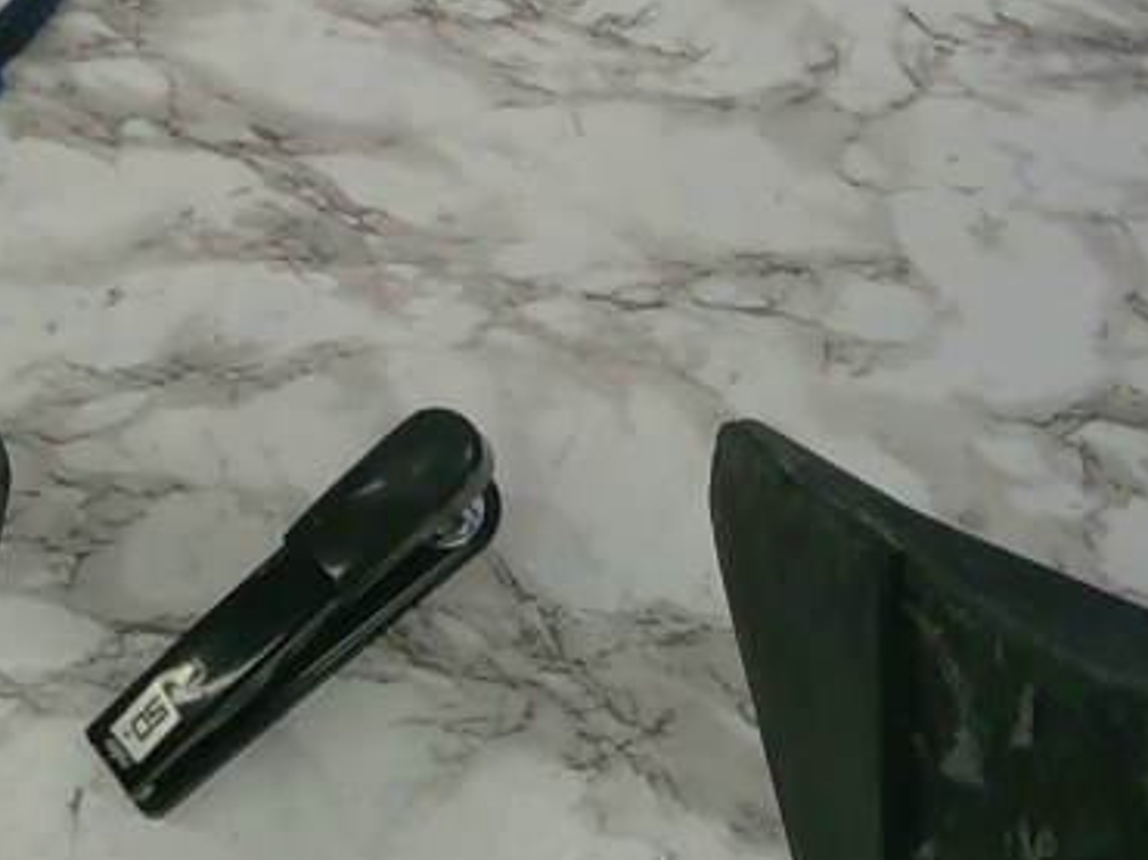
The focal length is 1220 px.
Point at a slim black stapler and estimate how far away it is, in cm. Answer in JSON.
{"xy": [302, 606], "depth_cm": 35.3}
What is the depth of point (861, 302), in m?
0.458
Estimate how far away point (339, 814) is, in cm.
37.2
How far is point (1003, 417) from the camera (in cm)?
43.5
